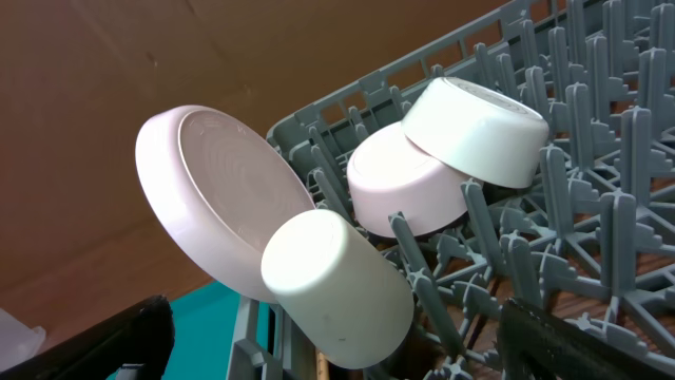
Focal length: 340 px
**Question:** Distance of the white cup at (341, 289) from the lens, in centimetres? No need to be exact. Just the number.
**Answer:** 18

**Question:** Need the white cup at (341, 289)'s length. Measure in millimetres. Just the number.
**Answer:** 101

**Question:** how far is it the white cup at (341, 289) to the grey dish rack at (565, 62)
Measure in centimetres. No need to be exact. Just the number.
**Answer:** 34

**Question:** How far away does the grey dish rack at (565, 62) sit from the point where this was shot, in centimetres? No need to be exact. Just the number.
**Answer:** 34

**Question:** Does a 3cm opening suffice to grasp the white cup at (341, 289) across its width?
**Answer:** no

